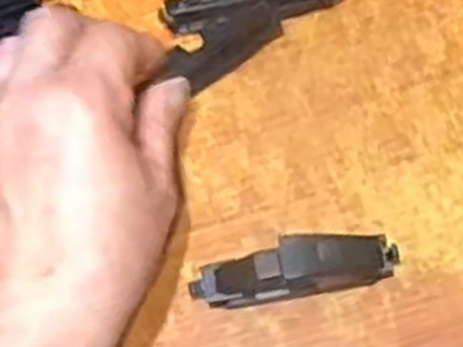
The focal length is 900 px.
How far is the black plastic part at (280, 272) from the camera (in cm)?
35.8
